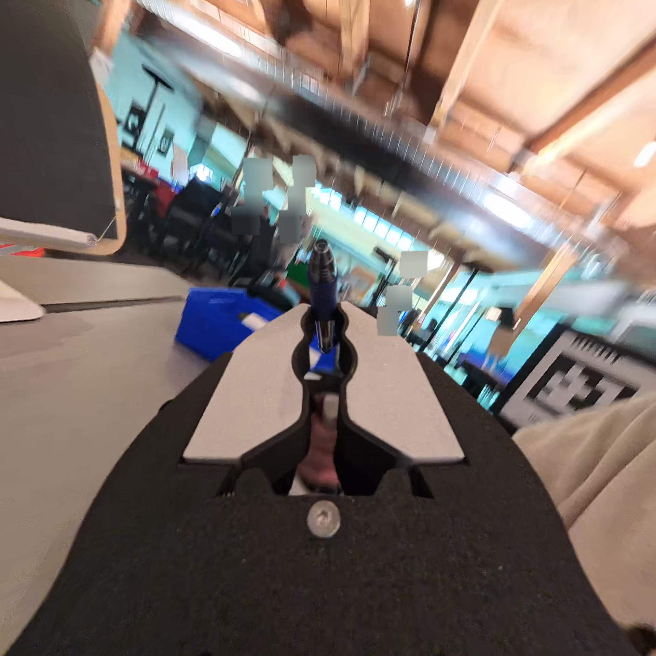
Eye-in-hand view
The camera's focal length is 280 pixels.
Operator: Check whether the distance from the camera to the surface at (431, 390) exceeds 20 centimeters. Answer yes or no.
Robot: no
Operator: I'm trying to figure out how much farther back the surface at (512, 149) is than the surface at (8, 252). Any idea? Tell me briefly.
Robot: About 279.8 centimeters further away.
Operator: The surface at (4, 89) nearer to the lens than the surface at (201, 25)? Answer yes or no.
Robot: yes
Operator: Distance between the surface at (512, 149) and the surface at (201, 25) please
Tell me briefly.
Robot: Straight line: 417.9 centimeters.
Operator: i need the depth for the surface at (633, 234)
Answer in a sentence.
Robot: It's about 345.3 centimeters away.
